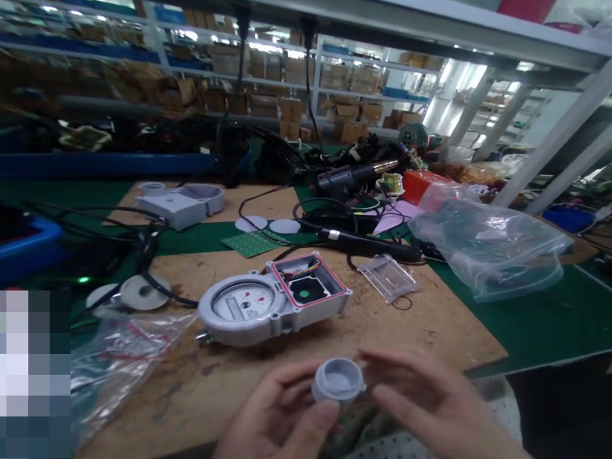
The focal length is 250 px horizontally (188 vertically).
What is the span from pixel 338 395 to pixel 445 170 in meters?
0.86

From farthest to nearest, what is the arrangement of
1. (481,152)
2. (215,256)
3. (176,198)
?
1. (481,152)
2. (176,198)
3. (215,256)

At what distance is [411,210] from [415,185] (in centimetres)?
11.7

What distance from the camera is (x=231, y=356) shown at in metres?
0.31

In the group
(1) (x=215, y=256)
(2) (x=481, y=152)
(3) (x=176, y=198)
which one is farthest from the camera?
(2) (x=481, y=152)

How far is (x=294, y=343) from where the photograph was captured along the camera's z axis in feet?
1.04

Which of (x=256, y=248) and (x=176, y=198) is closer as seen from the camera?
(x=256, y=248)

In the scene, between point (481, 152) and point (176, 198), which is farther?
point (481, 152)

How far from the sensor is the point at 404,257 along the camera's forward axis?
44.0 centimetres

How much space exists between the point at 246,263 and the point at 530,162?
2.236 feet

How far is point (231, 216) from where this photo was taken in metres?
0.60

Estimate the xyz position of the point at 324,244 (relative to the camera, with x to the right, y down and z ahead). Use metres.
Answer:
(0.038, 0.036, 0.467)

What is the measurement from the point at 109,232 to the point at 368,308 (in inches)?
18.56

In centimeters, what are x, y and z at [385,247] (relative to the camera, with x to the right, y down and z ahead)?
(14.7, 4.4, 43.6)

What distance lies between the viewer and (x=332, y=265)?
44.4 cm

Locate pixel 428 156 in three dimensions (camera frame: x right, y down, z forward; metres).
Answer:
(0.541, -0.424, 1.021)

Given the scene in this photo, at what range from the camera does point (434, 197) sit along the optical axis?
0.53 meters

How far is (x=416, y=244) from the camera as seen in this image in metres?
0.51

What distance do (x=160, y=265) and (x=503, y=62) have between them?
972mm

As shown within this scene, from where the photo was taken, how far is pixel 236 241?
1.673 ft

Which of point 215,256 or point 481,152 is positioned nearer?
point 215,256

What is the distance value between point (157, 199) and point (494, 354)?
659 millimetres

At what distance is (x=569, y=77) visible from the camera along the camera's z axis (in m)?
0.49
